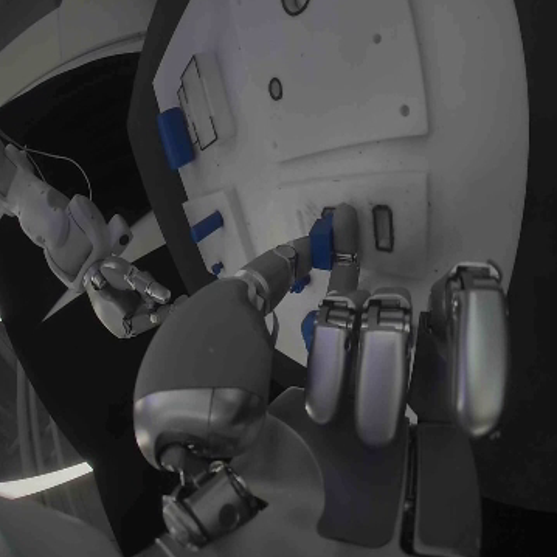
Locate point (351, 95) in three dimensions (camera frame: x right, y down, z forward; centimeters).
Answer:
(3.5, -7.5, 8.6)

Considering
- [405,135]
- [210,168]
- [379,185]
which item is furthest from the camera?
[210,168]

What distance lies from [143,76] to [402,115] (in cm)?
43.6

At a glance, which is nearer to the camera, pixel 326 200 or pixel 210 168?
pixel 326 200

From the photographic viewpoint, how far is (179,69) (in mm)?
186

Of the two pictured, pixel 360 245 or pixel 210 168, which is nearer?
pixel 360 245

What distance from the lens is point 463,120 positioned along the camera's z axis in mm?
60

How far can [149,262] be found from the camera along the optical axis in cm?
122.8

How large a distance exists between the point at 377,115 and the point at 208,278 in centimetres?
39.4

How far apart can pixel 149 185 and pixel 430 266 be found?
2.019ft

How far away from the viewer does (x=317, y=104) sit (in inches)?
3.97

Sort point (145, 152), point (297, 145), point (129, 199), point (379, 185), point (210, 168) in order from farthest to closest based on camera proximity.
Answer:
point (129, 199)
point (145, 152)
point (210, 168)
point (297, 145)
point (379, 185)

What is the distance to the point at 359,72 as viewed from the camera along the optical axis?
0.08m

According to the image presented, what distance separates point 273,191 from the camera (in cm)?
16.0

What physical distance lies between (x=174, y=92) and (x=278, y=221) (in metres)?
0.21

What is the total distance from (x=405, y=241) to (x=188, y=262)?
48.1 cm

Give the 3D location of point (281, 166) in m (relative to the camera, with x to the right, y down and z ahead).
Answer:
(0.001, -0.069, 0.153)

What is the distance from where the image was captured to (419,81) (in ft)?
0.20

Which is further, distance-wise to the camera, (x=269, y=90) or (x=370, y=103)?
(x=269, y=90)

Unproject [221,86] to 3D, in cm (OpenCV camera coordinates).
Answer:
(-5.4, -13.5, 15.2)

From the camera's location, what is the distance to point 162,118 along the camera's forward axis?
0.20 meters

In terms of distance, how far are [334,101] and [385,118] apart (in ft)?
0.10

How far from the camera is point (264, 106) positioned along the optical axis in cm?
12.6
